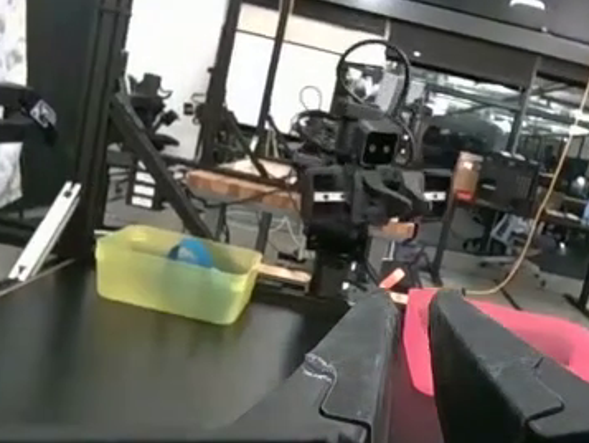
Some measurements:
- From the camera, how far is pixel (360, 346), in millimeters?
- 76 millimeters
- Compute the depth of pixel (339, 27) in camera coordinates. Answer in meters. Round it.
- 3.84 meters
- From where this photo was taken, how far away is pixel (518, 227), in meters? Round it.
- 3.77 meters
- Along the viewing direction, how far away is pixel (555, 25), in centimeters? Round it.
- 362 centimeters
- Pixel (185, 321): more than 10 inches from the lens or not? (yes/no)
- yes
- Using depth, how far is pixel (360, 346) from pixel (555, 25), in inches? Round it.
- 167 inches
